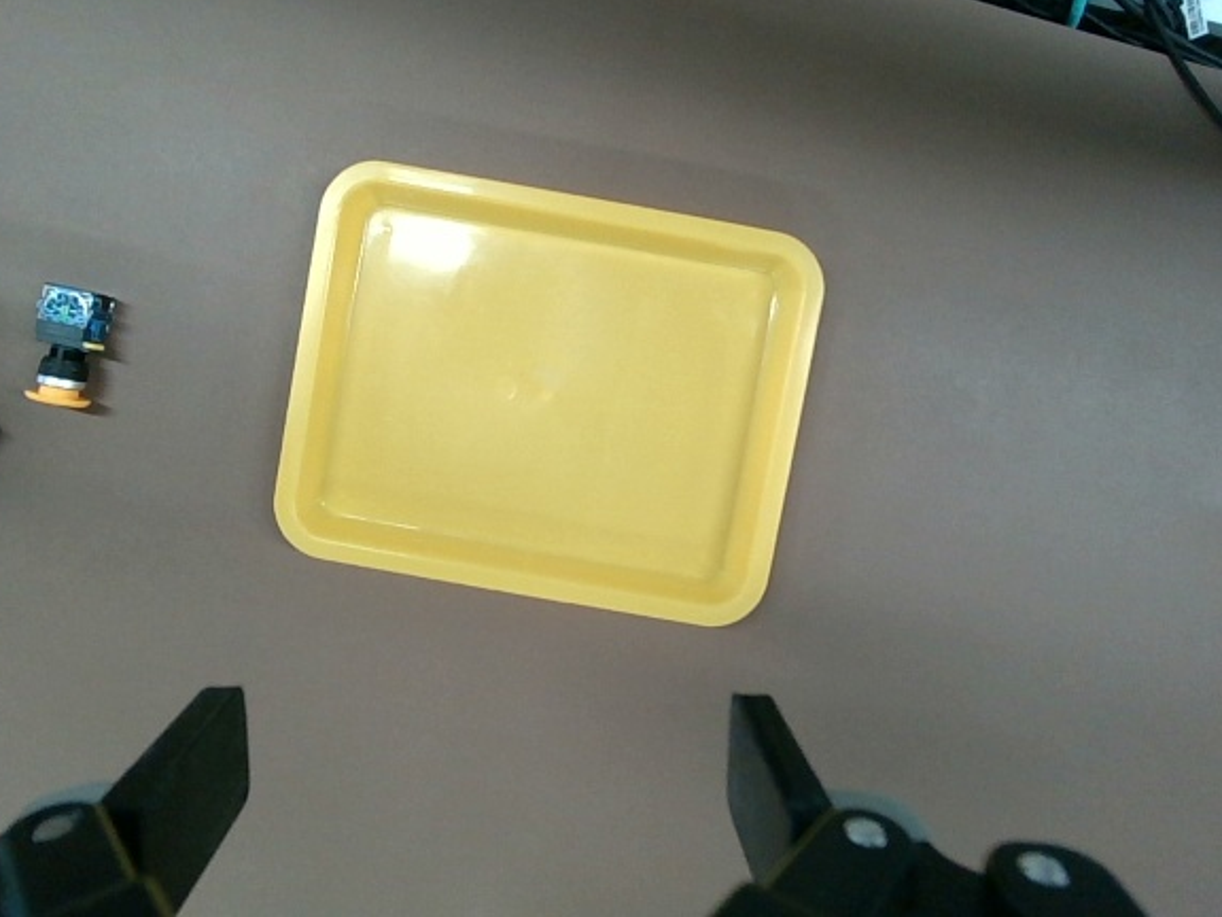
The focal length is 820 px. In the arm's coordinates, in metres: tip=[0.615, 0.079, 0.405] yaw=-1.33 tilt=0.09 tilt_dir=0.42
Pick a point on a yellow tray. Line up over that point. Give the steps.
Yellow tray: at (548, 391)
Where the gripper would land: (539, 480)
Offset right in the image ≈ 0.007 m
Offset up in the image ≈ 0.062 m
Image right, in the arm's axes = (cos(yaw), sin(yaw)) = (cos(-1.33), sin(-1.33)) = (0.238, -0.971)
Image up, in the arm's axes = (-sin(yaw), cos(yaw)) = (0.971, 0.238)
Move = offset right * image right + offset up * image up = 0.007 * (0.238, -0.971) + 0.062 * (0.971, 0.238) = (0.062, 0.008) m
Target = tip + move = (0.615, 0.079) + (0.062, 0.008) = (0.677, 0.087) m
Length of the move = sqrt(0.062^2 + 0.008^2) = 0.063 m
Lined up before moving (within 0.02 m)? 0.063 >= 0.02, so no
